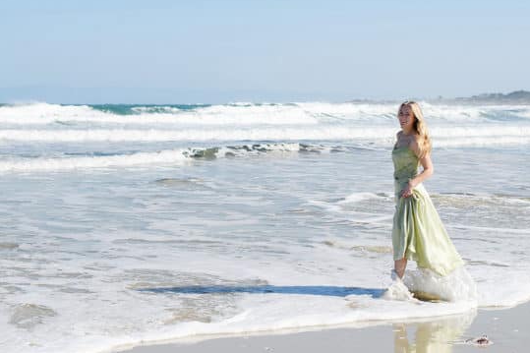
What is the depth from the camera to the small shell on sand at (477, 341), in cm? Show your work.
Edge pixels: (466, 344), (491, 340)
Physical size across the view ≈ 17.4 cm
Size in the image = √((491 - 466)² + (344 - 340)²) = 25 px
Focal length ≈ 800 px
Distance = focal length · physical size / size in the image = 800 · 17.4 / 25 = 556.8 cm
